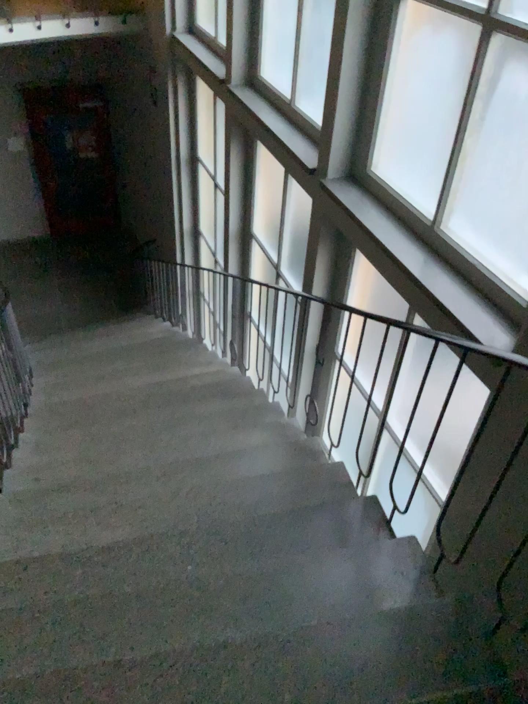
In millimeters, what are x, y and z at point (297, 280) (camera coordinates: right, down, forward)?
(213, -399, 3670)

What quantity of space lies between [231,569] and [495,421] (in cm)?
109

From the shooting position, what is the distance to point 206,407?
12.8 ft

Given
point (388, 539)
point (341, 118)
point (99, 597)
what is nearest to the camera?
point (99, 597)

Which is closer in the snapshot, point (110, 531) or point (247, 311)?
point (110, 531)

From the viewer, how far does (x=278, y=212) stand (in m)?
4.19

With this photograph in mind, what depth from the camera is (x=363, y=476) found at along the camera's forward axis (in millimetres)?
2670

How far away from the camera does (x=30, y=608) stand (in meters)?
1.91

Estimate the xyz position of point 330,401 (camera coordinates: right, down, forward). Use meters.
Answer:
(0.35, 0.29, 3.04)

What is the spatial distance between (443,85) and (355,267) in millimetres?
1349

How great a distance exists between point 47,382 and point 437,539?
348 cm

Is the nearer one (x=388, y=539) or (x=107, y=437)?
(x=388, y=539)

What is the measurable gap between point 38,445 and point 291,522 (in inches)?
70.5

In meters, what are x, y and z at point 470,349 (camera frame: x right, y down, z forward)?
(0.74, 0.02, 2.09)

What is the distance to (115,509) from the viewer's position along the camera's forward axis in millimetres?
2549

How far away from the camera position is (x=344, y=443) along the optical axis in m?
2.87

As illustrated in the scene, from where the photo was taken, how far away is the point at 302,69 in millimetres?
3518

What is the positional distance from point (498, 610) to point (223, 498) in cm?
115

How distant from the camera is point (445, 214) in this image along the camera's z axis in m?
2.50

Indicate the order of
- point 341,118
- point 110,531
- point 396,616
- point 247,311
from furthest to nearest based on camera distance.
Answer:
1. point 247,311
2. point 341,118
3. point 110,531
4. point 396,616

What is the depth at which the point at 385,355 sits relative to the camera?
2.98 metres

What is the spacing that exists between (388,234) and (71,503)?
1.89 meters

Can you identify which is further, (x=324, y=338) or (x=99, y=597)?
(x=324, y=338)
